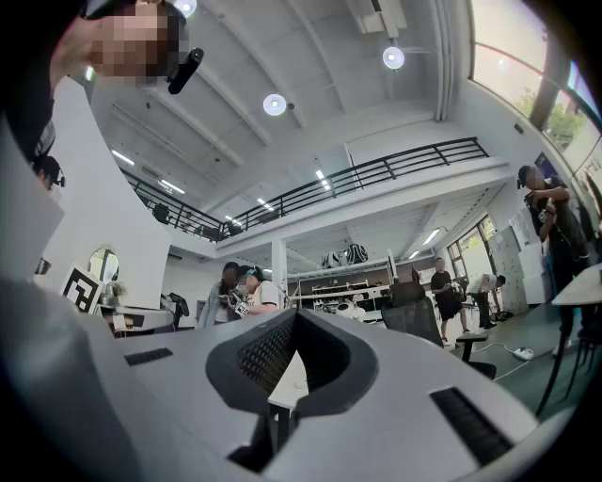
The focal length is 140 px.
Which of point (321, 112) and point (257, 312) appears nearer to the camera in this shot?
point (257, 312)

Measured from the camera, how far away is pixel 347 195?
2.414 meters

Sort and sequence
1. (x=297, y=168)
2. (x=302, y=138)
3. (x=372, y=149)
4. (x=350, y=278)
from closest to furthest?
(x=372, y=149), (x=302, y=138), (x=297, y=168), (x=350, y=278)

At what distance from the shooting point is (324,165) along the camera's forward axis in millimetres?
5230

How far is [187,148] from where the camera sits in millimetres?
4007

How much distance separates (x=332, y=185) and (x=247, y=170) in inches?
146.80

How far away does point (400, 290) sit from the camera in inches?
35.10

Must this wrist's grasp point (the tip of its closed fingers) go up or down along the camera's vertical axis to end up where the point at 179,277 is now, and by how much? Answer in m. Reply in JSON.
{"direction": "down", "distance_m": 1.165}

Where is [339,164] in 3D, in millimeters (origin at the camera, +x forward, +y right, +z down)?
(5090, 1523, -2955)

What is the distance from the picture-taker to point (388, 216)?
2.693m

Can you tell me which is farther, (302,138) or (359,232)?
(302,138)

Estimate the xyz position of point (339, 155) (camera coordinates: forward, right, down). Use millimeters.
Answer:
(4752, 1447, -3123)

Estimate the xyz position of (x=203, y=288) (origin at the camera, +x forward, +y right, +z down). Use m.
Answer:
(4.323, -3.424, 1.739)

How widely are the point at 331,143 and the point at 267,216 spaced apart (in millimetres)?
2719

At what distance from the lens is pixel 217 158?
4.499 metres

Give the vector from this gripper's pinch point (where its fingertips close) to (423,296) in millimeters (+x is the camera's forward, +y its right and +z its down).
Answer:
(751, 971, 389)

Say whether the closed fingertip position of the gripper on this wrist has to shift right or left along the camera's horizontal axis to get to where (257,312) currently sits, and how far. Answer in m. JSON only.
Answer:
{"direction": "left", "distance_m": 0.336}

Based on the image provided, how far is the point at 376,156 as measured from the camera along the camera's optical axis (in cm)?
279.5

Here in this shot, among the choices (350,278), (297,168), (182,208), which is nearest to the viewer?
(182,208)

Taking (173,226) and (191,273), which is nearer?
(173,226)

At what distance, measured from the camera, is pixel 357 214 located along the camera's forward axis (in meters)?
2.301

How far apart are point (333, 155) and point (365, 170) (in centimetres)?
272.5

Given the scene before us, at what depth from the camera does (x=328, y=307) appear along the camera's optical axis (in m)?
4.406

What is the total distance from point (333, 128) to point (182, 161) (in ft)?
19.401

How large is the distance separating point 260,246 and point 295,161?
2.705 meters

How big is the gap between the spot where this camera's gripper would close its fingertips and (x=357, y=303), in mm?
2943

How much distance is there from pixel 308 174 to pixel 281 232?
3.809 m
